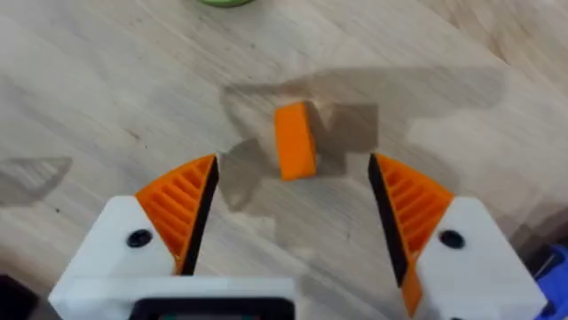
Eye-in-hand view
Estimate the distance from the camera to the surface at x=39, y=300. Measure in cm. Leave out the unit.
31.3
what is distance of the desk at x=106, y=79 to the camera
Measure in cm. Leave out the unit.
27.5
Less than 20 centimetres between the lens and the surface at x=398, y=150?
No.
Depth estimate for the surface at x=342, y=305, please. Measure in cm. Leave out the unit.
29.3
Please compute the straight-line distance between the surface at x=391, y=301 and the desk at x=106, y=79. Measure in cm. Leave out the unit.
31.4
Compute the depth of the surface at x=422, y=209 in camera coordinates. Measure in cm. Leave out the unit.
17.3
